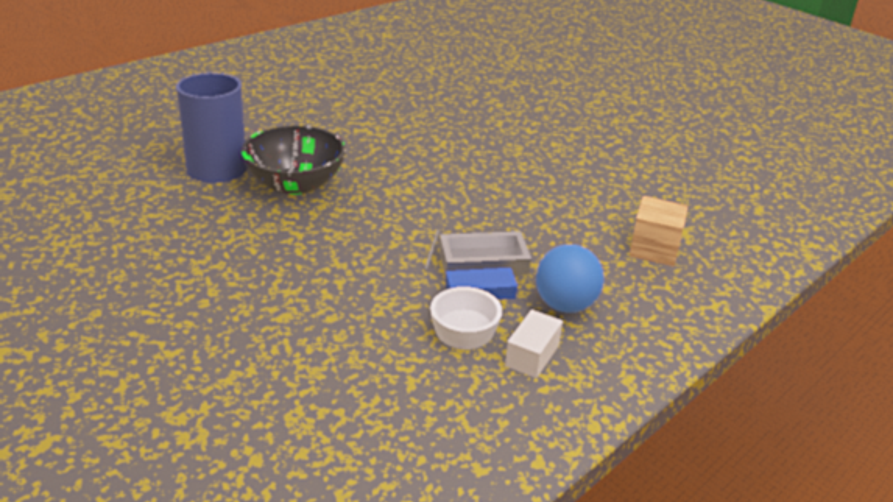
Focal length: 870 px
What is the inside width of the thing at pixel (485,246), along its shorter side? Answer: 3.8 centimeters
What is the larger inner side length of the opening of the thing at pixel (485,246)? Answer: 7.5 centimeters
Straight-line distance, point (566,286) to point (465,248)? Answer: 15.1 centimeters
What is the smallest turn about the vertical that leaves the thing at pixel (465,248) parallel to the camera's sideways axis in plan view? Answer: 8 degrees
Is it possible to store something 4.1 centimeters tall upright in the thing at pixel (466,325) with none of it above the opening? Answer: no
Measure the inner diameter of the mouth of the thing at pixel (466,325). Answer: 5.9 centimeters
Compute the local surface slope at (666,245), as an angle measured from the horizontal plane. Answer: 90 degrees
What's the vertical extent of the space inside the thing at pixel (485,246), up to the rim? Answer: 1.5 centimeters
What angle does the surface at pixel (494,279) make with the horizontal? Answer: 2 degrees
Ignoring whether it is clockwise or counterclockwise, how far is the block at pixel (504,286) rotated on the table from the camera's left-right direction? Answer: 9 degrees
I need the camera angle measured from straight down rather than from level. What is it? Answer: 56 degrees
